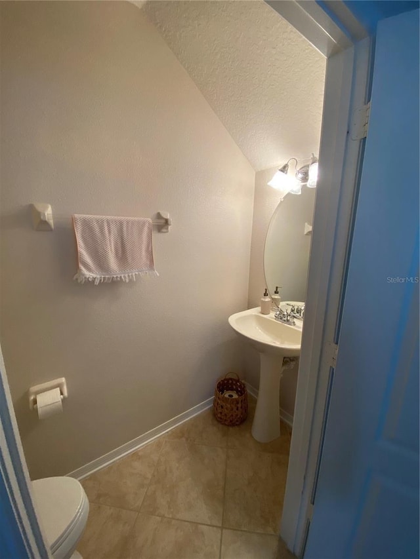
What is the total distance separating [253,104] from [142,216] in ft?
2.99

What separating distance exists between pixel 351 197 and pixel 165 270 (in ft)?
3.41

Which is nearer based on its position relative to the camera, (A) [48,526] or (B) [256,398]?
(A) [48,526]

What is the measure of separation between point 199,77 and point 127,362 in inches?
68.8

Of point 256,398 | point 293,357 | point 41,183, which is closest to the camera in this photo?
point 41,183

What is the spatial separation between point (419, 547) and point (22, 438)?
5.10 ft

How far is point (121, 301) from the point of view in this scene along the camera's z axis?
125cm

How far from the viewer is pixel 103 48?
1.01 meters

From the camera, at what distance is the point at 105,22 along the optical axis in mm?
993

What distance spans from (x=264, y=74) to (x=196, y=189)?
26.0 inches

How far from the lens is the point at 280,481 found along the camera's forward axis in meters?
1.27

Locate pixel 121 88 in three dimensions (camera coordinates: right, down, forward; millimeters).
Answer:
(-448, -972, 1072)

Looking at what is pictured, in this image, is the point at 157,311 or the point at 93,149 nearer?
the point at 93,149

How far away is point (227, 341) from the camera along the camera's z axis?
181 centimetres

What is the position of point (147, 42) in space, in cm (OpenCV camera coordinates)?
(-32, -124, 110)

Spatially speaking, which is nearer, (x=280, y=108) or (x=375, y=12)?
(x=375, y=12)

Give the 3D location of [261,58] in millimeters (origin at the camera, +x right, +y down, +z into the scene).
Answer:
(247, -1059, 1012)

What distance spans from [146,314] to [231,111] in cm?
138

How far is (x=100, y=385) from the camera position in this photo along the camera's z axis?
1246mm

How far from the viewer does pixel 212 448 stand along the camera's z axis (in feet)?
4.81

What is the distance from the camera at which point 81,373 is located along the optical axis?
1.18 m

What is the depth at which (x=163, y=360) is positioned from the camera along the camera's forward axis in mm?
1473

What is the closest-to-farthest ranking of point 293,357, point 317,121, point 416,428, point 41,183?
point 416,428, point 41,183, point 317,121, point 293,357
